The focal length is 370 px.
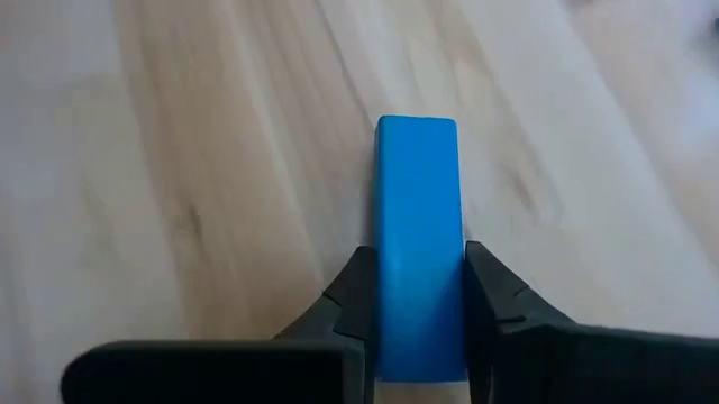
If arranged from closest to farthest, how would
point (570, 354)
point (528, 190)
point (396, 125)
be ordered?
point (570, 354) → point (396, 125) → point (528, 190)

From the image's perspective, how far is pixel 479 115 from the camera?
138 mm

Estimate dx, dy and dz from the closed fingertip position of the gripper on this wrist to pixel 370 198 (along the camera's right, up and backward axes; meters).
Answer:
(-0.009, 0.021, -0.016)

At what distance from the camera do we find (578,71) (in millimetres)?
147

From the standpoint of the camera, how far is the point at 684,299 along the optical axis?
0.412 feet

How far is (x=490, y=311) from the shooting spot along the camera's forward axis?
0.228 feet

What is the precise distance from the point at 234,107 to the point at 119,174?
0.04m

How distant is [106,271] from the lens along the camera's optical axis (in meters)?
0.11

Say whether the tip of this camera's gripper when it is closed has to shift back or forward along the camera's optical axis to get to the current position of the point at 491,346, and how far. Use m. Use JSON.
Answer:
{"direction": "back", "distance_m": 0.044}

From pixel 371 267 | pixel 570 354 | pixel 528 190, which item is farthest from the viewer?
pixel 528 190

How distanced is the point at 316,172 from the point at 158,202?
0.172ft

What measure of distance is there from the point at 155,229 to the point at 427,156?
8.9 centimetres

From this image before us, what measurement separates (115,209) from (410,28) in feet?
0.41

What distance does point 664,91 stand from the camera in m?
0.15

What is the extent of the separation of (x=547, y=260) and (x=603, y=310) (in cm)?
2.4

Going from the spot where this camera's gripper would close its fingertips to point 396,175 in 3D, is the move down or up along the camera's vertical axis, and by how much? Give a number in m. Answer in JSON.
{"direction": "up", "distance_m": 0.027}

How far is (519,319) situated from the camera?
0.215 feet

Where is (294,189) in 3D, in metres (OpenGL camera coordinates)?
(-0.024, 0.005, -0.124)

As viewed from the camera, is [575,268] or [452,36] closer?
[575,268]

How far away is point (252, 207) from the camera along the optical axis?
0.398 feet

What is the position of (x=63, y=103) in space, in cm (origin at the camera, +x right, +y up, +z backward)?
(-10.5, 3.5, -12.5)

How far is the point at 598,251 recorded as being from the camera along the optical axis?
5.02 inches

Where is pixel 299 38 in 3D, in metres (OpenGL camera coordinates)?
(-0.025, 0.064, -0.140)

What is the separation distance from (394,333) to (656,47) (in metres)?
0.17

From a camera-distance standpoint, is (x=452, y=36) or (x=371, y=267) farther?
(x=452, y=36)

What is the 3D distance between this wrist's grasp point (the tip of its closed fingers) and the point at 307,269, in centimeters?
3.0

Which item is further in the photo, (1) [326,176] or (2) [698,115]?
(2) [698,115]
